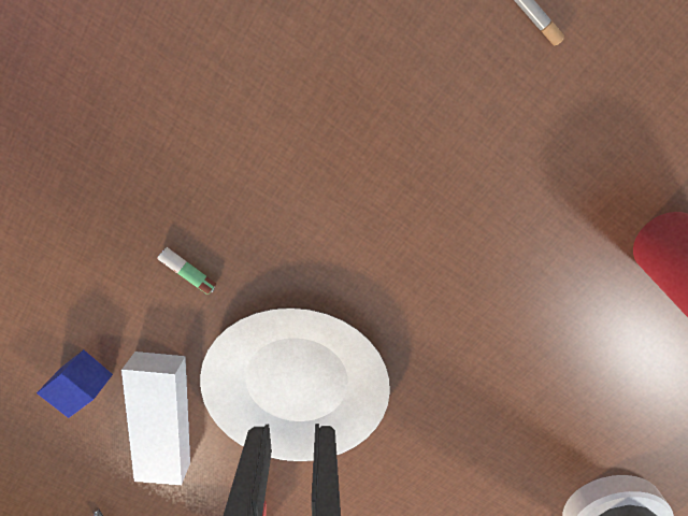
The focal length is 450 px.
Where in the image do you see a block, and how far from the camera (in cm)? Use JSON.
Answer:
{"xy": [157, 416], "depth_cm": 36.1}

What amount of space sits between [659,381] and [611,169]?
18.9cm

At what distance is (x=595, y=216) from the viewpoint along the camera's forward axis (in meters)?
0.314

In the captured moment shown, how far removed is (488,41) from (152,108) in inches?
8.38

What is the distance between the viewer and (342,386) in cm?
37.0

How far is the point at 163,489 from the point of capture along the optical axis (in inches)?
16.80

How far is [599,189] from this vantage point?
0.307 meters

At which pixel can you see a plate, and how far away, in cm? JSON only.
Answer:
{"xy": [295, 381], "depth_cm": 36.9}

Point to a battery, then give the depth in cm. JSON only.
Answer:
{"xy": [187, 271], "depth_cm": 32.5}

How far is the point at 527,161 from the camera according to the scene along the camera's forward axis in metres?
0.300

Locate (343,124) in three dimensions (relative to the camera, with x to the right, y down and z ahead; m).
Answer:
(0.000, -0.086, 0.293)

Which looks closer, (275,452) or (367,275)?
(367,275)

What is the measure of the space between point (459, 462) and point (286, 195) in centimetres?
28.4

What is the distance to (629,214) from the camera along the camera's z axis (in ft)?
1.027

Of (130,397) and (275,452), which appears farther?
(275,452)

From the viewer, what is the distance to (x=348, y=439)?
37.9cm

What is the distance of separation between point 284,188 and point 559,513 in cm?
39.8

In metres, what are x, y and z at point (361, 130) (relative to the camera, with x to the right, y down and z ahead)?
(0.011, -0.082, 0.294)

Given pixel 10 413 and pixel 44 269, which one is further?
pixel 10 413

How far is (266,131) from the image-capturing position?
29.5 cm
